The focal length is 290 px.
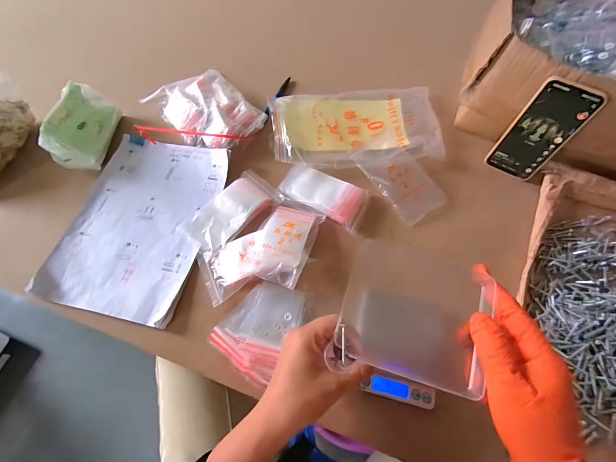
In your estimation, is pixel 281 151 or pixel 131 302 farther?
pixel 281 151

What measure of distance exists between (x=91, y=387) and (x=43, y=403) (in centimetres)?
13.5

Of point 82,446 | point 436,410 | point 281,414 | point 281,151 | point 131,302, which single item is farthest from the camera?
point 82,446

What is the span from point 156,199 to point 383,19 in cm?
89.2

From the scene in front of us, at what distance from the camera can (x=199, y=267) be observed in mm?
434

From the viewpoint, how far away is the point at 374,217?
1.540 ft

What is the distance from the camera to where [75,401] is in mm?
1076

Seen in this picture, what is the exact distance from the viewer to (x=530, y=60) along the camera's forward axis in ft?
1.345

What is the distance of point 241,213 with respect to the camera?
0.453 meters

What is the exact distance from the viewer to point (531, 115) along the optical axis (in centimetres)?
43.8

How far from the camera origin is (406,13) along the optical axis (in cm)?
92.7

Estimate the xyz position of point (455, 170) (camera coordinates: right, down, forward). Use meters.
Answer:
(0.261, -0.107, 0.521)

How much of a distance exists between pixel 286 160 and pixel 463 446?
0.437m

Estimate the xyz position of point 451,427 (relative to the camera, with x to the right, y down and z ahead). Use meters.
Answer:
(0.165, 0.226, 0.339)

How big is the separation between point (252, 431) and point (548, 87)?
21.70 inches

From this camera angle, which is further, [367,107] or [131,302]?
[367,107]

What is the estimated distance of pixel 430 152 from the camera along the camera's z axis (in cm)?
50.9

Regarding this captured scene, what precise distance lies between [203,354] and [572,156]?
64.8cm

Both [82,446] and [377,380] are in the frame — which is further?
[82,446]

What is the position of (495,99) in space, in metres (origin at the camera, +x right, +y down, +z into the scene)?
(0.299, -0.210, 0.471)

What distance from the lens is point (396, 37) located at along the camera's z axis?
953 mm

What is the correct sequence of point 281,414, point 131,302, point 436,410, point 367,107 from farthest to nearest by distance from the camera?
1. point 367,107
2. point 131,302
3. point 436,410
4. point 281,414

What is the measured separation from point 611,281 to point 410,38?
88.6cm
